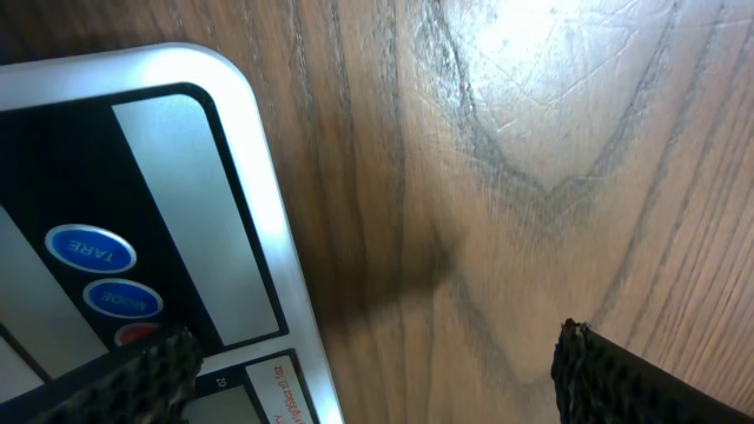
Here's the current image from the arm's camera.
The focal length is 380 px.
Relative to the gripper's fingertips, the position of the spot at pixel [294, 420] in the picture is lower.
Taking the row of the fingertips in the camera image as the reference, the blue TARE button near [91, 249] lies above it.
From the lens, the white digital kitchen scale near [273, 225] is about 9 centimeters away.
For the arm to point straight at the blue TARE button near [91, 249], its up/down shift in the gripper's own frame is 3 centimeters up.
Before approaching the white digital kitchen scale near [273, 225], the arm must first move 2 centimeters left and 3 centimeters up.
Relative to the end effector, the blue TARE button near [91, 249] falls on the left.
